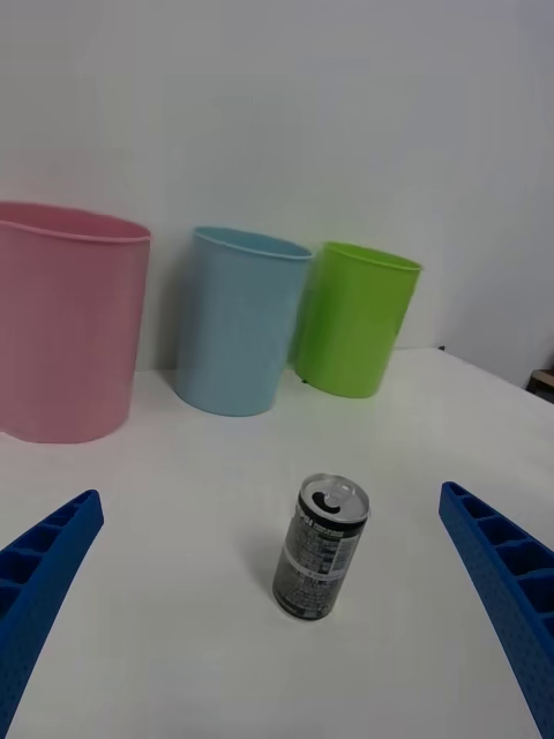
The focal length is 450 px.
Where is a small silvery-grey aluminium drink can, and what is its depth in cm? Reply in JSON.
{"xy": [328, 522], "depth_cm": 31.2}
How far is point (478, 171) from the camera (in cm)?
88.7
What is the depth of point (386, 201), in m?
0.796
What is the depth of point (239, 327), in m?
0.558
